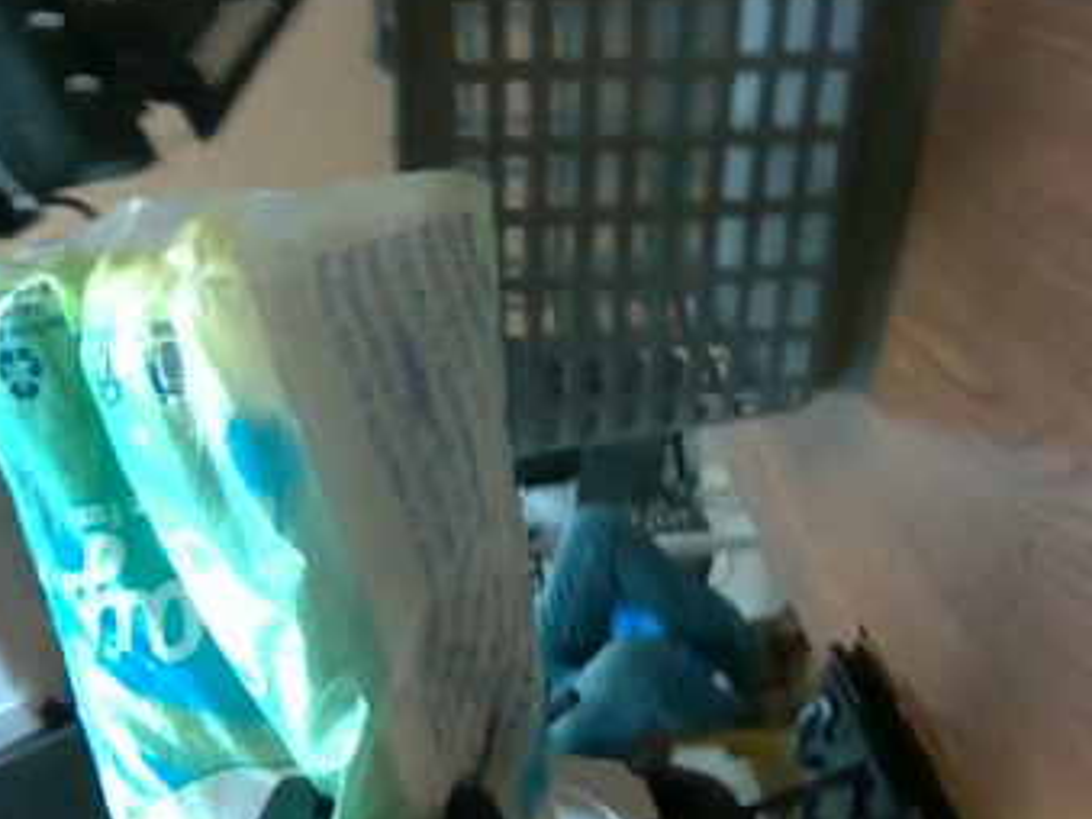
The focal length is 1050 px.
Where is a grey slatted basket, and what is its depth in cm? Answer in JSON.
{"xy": [671, 27], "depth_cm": 49.6}
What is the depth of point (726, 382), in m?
0.590
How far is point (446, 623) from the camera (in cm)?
9.7
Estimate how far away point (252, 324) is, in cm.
7.8
